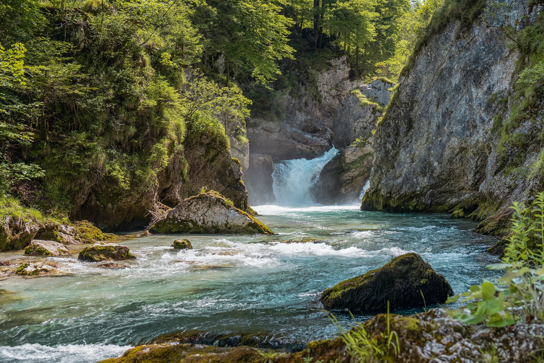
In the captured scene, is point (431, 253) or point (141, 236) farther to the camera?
point (141, 236)

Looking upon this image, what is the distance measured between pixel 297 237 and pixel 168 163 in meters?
7.16

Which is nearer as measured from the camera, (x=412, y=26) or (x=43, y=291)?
(x=43, y=291)

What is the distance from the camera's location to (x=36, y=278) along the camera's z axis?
593 cm

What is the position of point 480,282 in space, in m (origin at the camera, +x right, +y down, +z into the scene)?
(3.50, 1.70, 5.35)

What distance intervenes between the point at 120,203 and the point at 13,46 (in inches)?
239

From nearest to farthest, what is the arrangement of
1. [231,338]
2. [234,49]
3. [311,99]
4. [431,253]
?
[231,338], [431,253], [234,49], [311,99]

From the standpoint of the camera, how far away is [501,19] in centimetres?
1545

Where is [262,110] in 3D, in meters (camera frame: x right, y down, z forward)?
(-0.90, -7.11, 31.86)

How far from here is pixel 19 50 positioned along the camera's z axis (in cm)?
774

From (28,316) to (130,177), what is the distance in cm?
864

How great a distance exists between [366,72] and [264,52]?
1743 cm

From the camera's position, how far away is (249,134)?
3186 cm

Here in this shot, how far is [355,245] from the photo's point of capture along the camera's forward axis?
30.6 feet

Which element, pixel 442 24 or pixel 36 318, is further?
pixel 442 24

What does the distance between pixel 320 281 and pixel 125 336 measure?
3339mm

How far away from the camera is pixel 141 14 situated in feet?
46.9

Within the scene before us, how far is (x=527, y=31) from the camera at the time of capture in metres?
13.2

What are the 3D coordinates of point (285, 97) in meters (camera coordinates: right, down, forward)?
(1.37, -8.78, 33.31)

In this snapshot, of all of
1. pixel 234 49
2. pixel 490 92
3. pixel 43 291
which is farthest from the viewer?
pixel 234 49

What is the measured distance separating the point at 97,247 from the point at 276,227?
8231 millimetres

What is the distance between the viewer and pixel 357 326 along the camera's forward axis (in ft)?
6.73

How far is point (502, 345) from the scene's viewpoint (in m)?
1.60
